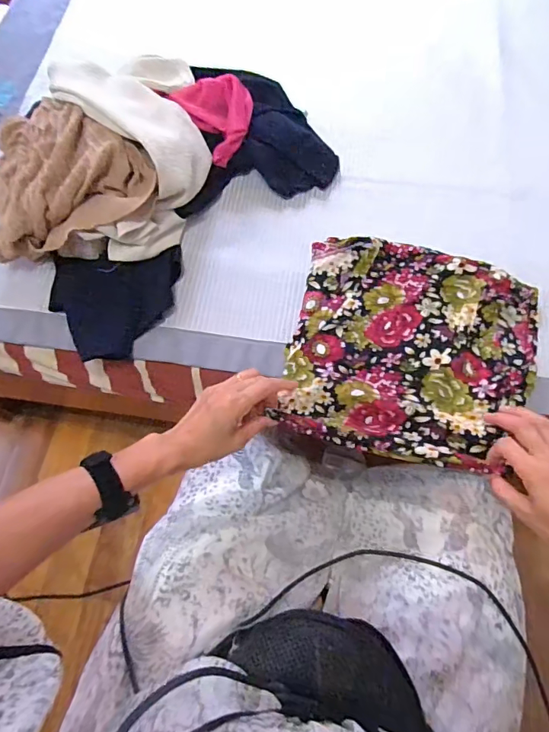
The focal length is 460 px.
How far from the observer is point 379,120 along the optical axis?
75.8 centimetres

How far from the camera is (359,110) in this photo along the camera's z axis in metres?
0.761

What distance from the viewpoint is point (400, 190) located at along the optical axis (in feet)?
2.332

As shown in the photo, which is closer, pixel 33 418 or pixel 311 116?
pixel 311 116

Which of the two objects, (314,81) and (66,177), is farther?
(314,81)

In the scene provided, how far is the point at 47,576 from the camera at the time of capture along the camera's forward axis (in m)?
0.979

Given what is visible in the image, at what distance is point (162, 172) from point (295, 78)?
328mm

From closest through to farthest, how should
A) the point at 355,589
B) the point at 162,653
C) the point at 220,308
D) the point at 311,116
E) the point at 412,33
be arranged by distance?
1. the point at 162,653
2. the point at 355,589
3. the point at 220,308
4. the point at 311,116
5. the point at 412,33

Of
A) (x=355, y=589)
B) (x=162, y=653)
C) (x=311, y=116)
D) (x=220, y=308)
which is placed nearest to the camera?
(x=162, y=653)

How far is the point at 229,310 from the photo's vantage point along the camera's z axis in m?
0.652

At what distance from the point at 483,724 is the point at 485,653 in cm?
6.0

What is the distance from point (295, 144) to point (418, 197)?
8.23 inches

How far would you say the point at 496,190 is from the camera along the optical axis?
0.715 m

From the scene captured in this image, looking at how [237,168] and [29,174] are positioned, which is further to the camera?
[237,168]

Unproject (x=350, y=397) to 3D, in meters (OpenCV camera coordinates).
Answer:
(0.094, 0.039, 0.571)

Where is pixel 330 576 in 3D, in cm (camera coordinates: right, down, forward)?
(7.0, 26.1, 58.3)

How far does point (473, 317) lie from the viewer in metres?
0.589

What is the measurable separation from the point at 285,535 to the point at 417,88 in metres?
0.758

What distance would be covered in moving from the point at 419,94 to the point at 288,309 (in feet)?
1.538

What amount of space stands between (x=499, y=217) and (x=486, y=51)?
0.366m

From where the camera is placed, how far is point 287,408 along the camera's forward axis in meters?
0.564

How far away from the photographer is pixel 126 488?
0.438 meters

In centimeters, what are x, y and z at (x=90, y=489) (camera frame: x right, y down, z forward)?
(-16.2, 10.8, 40.8)
